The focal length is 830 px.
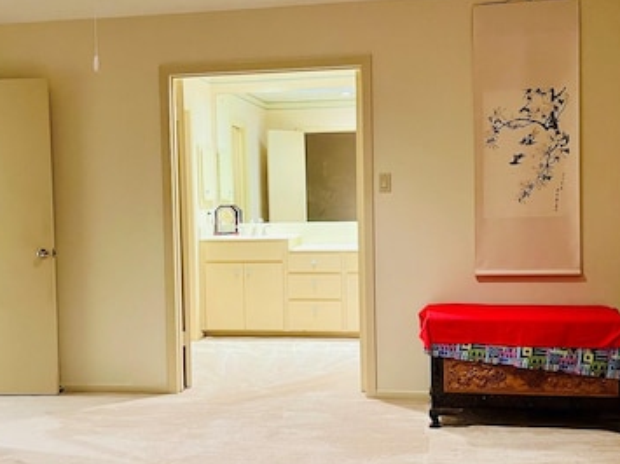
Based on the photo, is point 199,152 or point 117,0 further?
point 199,152

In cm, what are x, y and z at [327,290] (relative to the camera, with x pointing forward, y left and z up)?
(671, -14, -47)

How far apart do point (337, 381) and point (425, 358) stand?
27.5 inches

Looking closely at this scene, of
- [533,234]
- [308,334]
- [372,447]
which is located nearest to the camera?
[372,447]

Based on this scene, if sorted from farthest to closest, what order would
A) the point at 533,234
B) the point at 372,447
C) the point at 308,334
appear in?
the point at 308,334, the point at 533,234, the point at 372,447

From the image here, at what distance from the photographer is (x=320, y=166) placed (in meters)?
7.62

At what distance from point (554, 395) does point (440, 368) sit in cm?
57

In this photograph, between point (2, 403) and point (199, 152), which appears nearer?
point (2, 403)

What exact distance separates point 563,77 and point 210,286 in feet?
11.2

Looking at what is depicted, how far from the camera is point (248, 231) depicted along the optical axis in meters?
7.50

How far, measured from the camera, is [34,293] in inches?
196

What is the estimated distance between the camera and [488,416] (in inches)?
176

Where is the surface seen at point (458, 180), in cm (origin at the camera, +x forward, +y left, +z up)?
(474, -84, 29)

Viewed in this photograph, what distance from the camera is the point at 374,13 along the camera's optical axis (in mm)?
4765

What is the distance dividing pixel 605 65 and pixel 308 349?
9.73 ft

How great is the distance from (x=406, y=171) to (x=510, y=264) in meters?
0.78

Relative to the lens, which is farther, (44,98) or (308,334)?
(308,334)

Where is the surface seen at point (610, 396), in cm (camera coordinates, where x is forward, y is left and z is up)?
(416, -148, -82)

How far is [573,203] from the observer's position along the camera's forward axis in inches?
182

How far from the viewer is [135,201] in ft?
16.5

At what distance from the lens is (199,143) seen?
22.6 feet

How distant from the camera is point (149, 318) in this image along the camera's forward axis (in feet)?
16.7

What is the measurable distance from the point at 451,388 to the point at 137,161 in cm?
227
